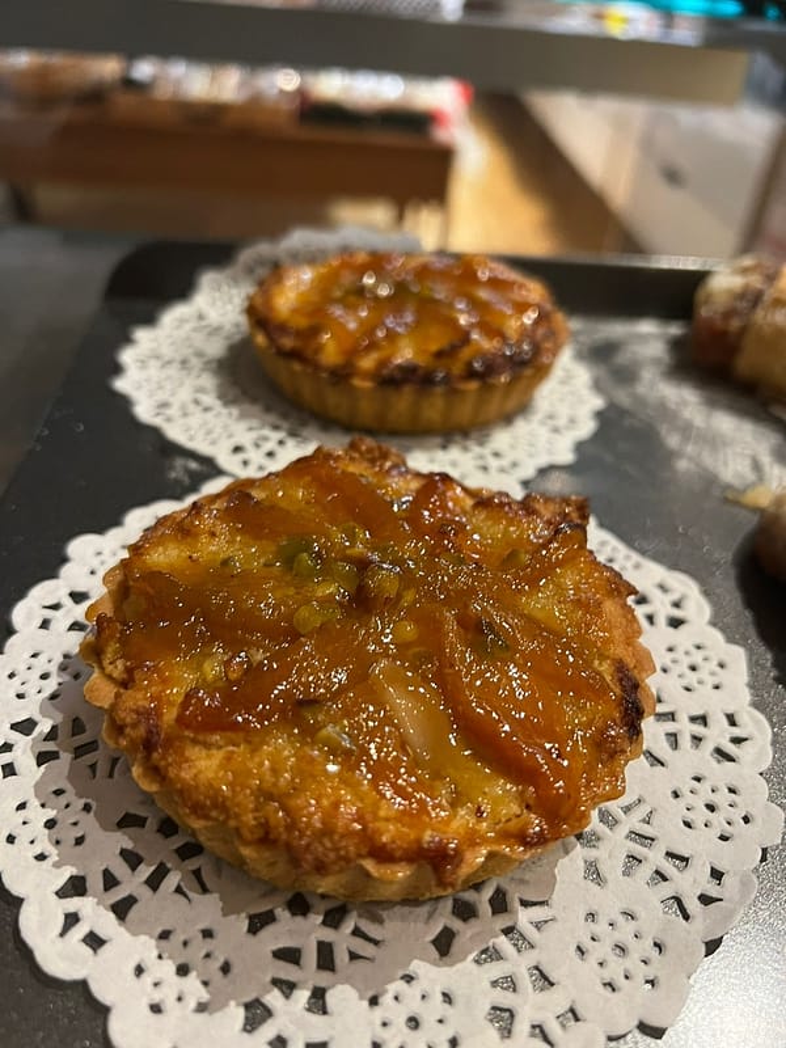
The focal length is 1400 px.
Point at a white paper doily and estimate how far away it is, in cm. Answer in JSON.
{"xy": [258, 421], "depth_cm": 40.1}
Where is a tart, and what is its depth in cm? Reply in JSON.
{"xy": [370, 673], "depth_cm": 28.5}
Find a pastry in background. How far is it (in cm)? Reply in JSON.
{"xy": [405, 338], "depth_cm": 40.1}
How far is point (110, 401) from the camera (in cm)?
39.7
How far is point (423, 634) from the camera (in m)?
0.293
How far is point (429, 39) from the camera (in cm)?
35.6
